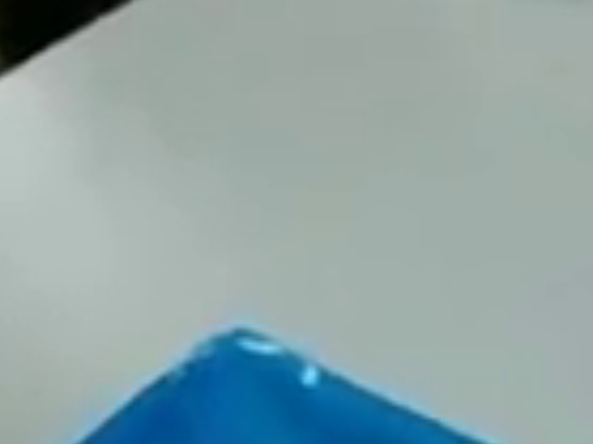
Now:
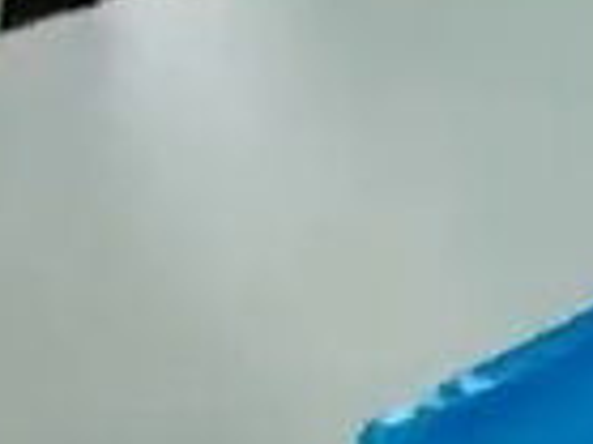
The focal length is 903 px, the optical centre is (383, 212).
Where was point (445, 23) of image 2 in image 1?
[108, 121]
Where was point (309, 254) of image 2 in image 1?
out of view
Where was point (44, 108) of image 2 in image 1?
out of view
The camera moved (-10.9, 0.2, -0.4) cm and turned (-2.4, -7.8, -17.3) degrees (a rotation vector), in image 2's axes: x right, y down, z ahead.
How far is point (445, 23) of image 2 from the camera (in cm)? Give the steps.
In image 1: (108, 121)
Lens distortion: too large to triangulate
Estimated depth ≈ 56.0 cm
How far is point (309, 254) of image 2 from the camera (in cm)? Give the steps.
In image 1: out of view, so can't triangulate
Estimated depth ≈ 35.0 cm
